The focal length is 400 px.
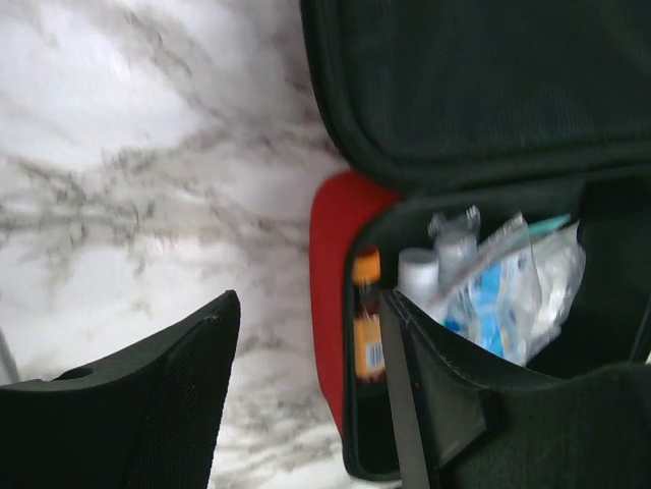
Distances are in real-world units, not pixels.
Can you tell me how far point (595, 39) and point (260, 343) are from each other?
29.5 cm

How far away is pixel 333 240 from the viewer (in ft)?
0.76

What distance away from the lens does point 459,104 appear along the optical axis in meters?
0.19

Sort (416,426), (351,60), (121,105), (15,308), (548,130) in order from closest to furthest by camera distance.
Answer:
(416,426) < (351,60) < (548,130) < (121,105) < (15,308)

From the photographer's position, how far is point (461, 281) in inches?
10.65

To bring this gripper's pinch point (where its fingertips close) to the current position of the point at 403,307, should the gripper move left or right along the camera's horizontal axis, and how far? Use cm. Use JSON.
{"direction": "right", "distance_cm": 3.0}

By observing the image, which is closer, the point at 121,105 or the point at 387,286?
the point at 121,105

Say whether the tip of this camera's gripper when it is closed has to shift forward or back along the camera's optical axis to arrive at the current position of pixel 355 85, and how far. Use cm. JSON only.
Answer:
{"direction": "forward", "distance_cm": 2.9}

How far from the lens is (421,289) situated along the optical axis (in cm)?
28.0

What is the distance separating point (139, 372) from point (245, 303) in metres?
0.23

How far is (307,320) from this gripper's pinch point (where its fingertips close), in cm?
17.6

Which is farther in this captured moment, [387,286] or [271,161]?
[387,286]

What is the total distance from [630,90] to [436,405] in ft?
0.77

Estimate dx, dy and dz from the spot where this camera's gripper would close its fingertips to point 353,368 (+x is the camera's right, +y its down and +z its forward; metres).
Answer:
(0.021, 0.050, 0.083)

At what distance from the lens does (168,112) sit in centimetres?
23.5

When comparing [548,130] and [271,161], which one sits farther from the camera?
[271,161]

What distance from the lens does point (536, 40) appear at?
20.9 cm

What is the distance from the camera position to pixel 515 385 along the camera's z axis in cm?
6.3

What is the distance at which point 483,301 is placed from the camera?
28.8 cm

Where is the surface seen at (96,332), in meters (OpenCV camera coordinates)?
(-0.163, 0.058, 0.277)

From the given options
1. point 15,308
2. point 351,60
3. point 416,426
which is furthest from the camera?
point 15,308

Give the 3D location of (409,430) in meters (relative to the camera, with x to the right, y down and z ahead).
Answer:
(0.021, 0.046, 0.102)

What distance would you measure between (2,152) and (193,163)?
0.10 metres

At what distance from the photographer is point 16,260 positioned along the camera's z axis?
0.24 m

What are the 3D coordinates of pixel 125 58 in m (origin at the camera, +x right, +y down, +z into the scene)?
(-0.113, -0.106, 0.219)

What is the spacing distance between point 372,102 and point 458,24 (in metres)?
0.07

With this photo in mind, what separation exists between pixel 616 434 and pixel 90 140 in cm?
26.7
